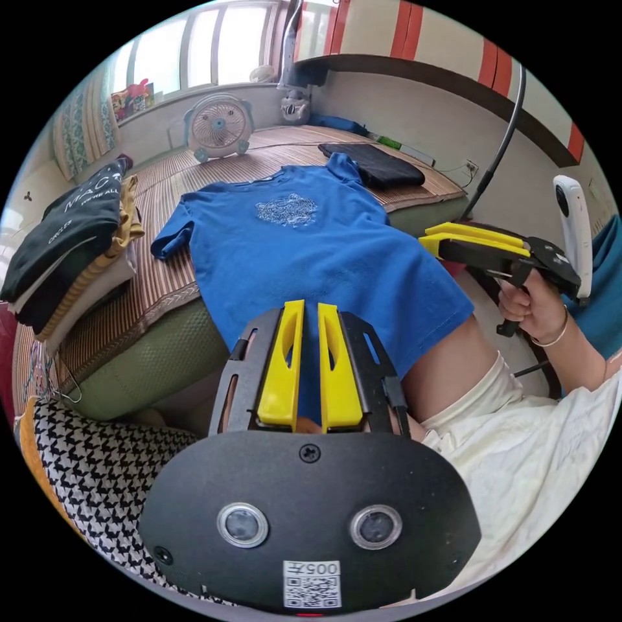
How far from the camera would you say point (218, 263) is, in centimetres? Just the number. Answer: 29
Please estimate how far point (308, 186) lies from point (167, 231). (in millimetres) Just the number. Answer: 387
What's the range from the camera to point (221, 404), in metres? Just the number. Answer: 0.06
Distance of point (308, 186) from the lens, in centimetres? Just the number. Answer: 45
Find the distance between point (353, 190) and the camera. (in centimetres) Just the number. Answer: 44
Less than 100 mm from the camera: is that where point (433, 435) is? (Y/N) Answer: N.
